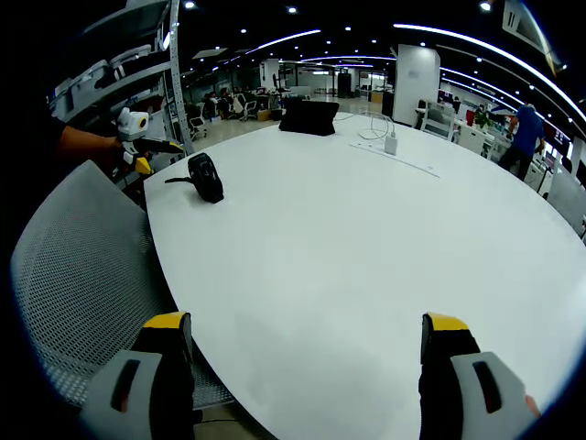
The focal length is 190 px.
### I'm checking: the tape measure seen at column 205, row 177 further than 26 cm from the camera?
Yes.

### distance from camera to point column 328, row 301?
Approximately 20.0 cm.

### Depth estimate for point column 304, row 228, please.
Approximately 28.9 cm.

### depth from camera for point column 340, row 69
Approximately 494.3 cm.

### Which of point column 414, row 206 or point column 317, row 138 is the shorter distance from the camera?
Point column 414, row 206.

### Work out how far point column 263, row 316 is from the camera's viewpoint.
Approximately 18.8 cm.

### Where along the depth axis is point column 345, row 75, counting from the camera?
Approximately 493.9 cm.

